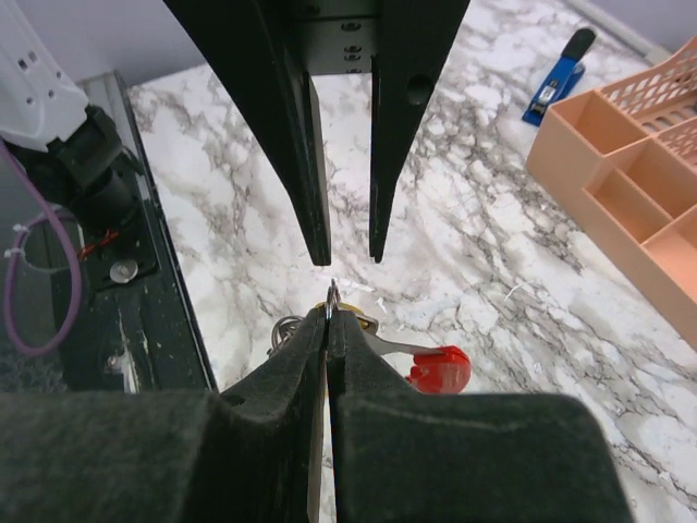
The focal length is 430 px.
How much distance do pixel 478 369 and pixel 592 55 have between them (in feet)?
1.74

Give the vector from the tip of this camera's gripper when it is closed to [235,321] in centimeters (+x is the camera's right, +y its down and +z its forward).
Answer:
(-10.8, 4.0, 28.0)

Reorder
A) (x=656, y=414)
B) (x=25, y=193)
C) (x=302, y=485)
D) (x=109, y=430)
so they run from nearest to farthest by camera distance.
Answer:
(x=109, y=430), (x=302, y=485), (x=656, y=414), (x=25, y=193)

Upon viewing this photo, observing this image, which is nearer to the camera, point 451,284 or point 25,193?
point 451,284

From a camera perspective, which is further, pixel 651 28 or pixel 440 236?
pixel 651 28

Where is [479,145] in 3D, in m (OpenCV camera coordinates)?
(0.164, -0.149, 0.542)

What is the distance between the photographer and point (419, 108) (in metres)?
0.13

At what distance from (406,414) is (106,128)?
468mm

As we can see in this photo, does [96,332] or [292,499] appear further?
[96,332]

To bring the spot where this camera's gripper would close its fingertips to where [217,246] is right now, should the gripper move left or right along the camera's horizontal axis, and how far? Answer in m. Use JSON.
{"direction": "left", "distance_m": 0.142}

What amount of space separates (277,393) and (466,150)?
51.6 centimetres

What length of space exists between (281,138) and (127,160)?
49.0 cm

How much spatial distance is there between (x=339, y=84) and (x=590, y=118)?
33.2cm

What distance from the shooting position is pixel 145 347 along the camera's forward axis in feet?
1.38

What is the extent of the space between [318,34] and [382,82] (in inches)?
1.39

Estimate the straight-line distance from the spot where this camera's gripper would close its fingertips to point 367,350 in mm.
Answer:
48

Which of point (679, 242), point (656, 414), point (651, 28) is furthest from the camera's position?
point (651, 28)

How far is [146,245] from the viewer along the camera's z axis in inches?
18.76

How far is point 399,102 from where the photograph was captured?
124mm

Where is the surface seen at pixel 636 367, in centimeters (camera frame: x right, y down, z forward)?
(26.2, 9.5, 38.8)

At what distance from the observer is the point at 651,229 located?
1.375 ft

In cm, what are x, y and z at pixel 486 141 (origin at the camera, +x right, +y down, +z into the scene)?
(17.3, -15.6, 54.5)

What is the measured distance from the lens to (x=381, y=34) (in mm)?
106

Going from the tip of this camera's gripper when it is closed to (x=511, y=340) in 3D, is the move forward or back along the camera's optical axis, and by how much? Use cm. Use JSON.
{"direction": "forward", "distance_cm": 25.8}

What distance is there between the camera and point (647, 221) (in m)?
0.42

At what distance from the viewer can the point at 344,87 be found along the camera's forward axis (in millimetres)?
613

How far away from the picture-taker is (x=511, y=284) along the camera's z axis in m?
0.44
